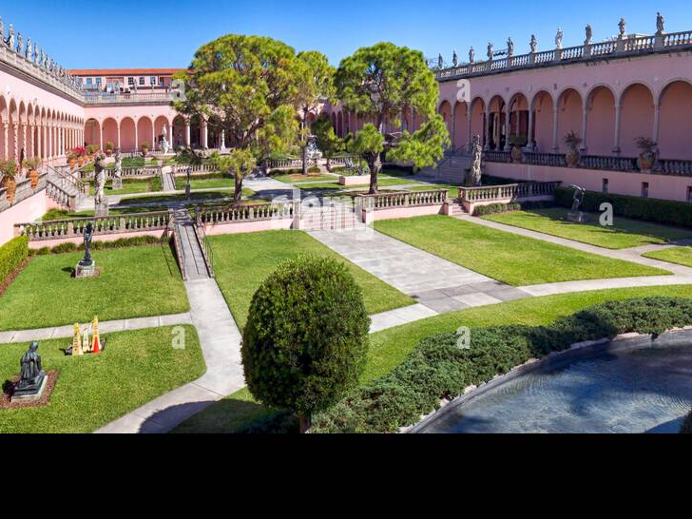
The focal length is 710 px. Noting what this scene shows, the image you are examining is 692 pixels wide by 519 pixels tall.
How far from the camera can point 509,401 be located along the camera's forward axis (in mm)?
13087

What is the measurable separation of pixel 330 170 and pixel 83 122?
110ft

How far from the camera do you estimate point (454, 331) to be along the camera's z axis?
54.7 ft

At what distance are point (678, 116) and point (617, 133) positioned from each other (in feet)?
10.7

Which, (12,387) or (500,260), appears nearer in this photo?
(12,387)

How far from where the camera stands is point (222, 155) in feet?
105

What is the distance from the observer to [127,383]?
45.4ft

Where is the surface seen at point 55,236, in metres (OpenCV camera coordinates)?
(-11.60, -0.93, 27.82)

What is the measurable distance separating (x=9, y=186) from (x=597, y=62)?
32830mm

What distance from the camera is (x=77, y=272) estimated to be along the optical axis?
23.7m

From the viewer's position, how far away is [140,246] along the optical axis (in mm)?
28897

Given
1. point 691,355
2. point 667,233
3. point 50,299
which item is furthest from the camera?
point 667,233

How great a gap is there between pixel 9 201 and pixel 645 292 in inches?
884

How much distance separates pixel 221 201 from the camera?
38070 mm

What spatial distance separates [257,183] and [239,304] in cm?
2844

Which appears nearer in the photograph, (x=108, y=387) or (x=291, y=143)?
(x=108, y=387)

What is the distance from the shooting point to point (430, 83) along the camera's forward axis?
39086 millimetres

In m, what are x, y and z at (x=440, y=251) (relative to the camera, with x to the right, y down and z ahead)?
(3.69, -0.32, 27.85)

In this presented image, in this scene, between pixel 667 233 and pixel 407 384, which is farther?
pixel 667 233

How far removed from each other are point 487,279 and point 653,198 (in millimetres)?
17182

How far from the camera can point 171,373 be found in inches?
576

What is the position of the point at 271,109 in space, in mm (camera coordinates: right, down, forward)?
(-3588, -7159, 33678)

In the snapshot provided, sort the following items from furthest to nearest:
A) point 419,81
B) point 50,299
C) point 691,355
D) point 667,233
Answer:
point 419,81, point 667,233, point 50,299, point 691,355
